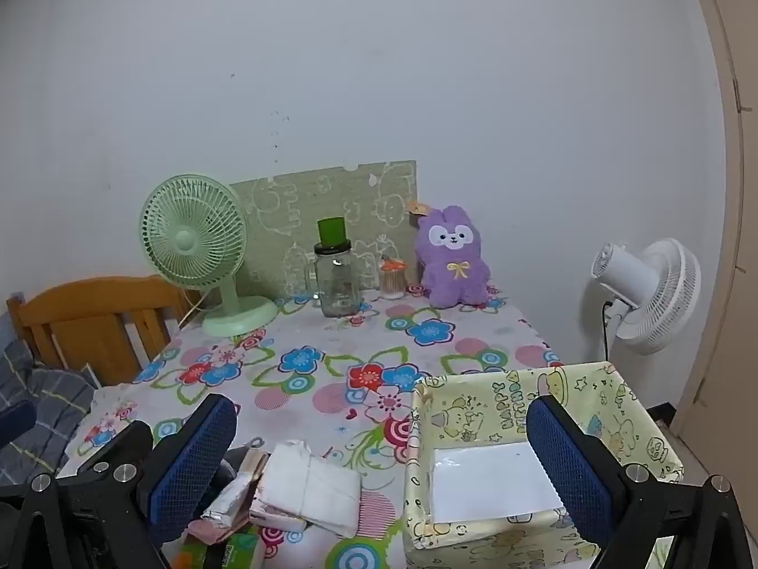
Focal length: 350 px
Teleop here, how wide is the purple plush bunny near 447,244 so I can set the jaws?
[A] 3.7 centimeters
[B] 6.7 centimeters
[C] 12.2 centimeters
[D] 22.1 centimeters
C
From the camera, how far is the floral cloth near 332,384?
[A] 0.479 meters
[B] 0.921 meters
A
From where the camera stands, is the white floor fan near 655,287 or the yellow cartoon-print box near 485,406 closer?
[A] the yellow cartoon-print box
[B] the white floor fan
A
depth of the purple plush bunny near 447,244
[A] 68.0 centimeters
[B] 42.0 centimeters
A
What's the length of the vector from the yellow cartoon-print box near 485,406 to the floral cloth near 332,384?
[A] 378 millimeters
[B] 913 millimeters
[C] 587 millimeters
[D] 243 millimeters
D
